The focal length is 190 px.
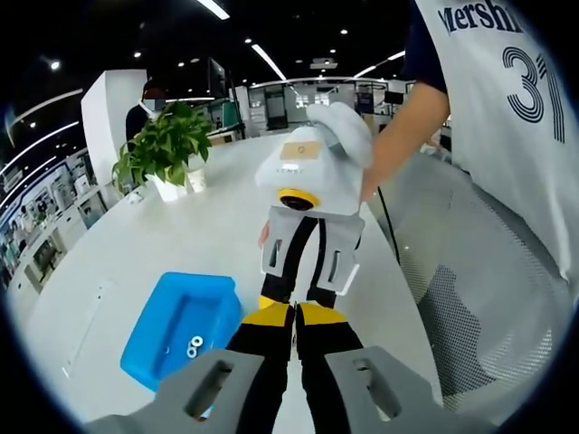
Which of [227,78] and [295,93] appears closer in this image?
[227,78]

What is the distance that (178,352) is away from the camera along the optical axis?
6.55 inches

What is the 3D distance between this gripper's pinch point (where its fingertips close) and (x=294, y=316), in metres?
0.007

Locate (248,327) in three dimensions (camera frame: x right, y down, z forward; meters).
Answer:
(-0.020, 0.050, 0.075)

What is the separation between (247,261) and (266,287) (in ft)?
0.510

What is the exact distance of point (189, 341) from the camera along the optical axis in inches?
7.20

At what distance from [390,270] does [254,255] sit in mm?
225

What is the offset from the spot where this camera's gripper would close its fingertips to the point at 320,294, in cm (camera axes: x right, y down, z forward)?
(2.0, 0.4, 3.2)

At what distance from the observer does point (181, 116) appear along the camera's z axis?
1.604ft

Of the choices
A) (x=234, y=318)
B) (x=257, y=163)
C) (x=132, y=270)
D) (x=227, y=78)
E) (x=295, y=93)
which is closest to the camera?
(x=234, y=318)

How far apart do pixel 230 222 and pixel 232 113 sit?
151.7 cm

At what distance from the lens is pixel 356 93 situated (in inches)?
178.85

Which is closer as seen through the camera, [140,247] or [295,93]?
[140,247]

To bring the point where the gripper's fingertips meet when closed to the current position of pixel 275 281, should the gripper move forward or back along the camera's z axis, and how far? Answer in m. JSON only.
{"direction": "forward", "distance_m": 0.049}

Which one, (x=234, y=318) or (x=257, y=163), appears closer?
(x=234, y=318)

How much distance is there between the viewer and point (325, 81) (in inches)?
176.62

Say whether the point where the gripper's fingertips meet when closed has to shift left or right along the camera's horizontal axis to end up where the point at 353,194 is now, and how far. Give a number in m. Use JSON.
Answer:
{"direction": "right", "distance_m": 0.038}

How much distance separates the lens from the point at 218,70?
1.244 meters

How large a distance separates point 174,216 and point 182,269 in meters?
0.255

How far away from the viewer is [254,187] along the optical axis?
1.907 ft

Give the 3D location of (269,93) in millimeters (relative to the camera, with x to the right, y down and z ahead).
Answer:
(-676, -3660, 4716)

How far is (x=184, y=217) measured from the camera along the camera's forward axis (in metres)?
0.474

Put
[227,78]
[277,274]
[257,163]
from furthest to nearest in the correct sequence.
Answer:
[227,78], [257,163], [277,274]

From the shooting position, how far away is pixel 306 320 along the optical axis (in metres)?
0.090

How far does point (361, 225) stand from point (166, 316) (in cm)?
27.6

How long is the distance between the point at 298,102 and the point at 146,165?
5.481 m

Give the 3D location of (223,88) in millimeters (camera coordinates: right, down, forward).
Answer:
(-685, -1289, 1478)
